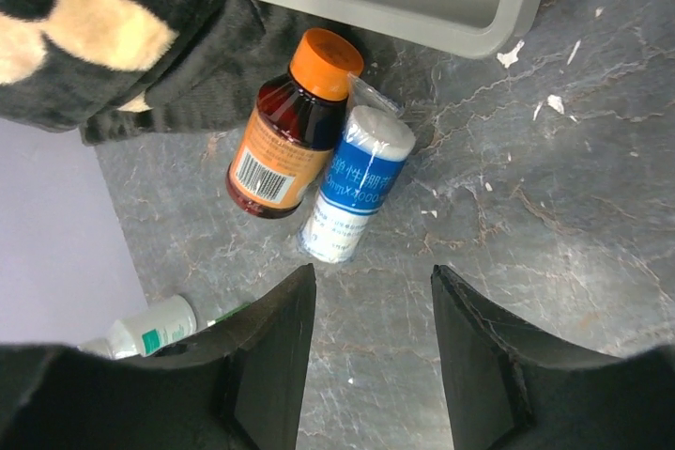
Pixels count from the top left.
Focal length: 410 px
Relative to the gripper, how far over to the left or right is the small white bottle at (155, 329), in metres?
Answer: left by 0.219
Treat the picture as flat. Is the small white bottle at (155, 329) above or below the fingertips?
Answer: below
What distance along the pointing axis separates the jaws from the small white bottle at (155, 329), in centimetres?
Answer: 9.2
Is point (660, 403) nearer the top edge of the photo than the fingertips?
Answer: no
